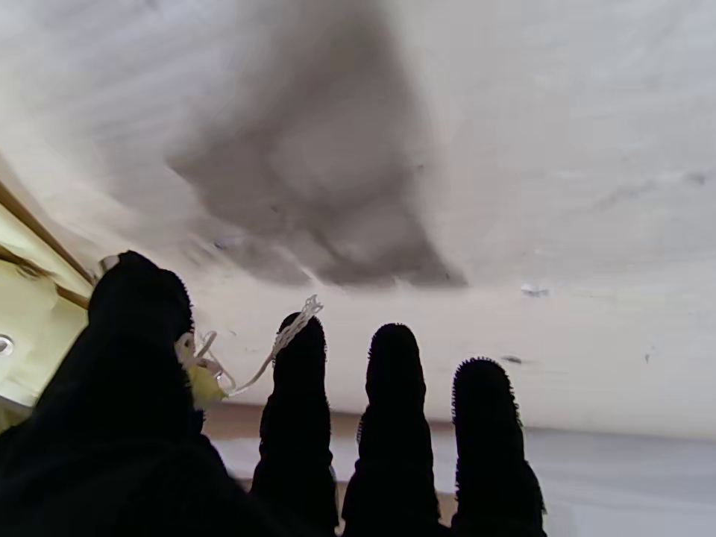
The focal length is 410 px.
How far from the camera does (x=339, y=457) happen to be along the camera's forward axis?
1.608ft

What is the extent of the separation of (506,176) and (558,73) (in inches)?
1.12

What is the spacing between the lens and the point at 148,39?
7.5cm

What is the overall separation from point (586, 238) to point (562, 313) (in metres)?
0.06

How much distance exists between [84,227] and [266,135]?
0.10 m

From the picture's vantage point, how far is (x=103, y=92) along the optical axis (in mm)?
87

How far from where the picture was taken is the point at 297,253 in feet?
0.48

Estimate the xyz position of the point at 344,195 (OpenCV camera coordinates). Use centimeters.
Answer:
(-0.4, -2.0, 11.4)

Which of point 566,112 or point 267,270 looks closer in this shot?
point 566,112

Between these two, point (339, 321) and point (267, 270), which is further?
point (339, 321)

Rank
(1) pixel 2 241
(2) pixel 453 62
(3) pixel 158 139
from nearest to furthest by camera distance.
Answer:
(2) pixel 453 62 < (3) pixel 158 139 < (1) pixel 2 241

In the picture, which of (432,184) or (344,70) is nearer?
(344,70)

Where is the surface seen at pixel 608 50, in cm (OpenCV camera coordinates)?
(4.1, -3.6, 7.2)

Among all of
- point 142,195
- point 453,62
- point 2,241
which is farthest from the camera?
point 2,241

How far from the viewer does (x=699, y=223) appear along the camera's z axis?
0.11 metres

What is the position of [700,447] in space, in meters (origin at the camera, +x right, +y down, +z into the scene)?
(0.318, 0.168, 0.411)

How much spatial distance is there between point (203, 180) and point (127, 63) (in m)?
0.04

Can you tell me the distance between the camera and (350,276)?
0.16 metres

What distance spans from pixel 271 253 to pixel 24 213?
0.09m

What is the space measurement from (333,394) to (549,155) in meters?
0.35

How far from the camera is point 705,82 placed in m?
0.08

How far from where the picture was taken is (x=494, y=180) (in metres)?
0.10

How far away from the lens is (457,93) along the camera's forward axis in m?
0.08
